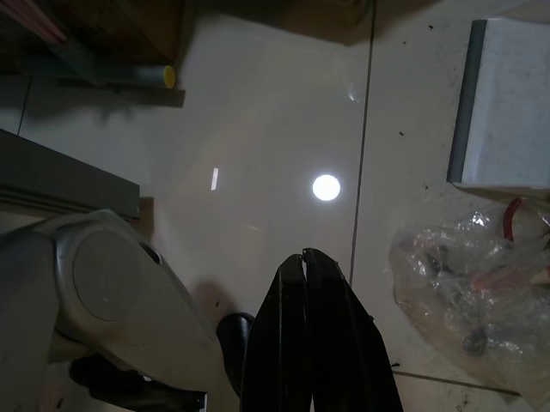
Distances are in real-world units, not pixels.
The distance of point (149, 343) from point (166, 333) is about 1.6 centimetres.
The distance of point (423, 194) from point (442, 267) is about 10.6 centimetres.
The distance of point (85, 17) from point (353, 122) is about 38.6 centimetres.
As for point (353, 122) and point (85, 17), the farther away is point (353, 122).
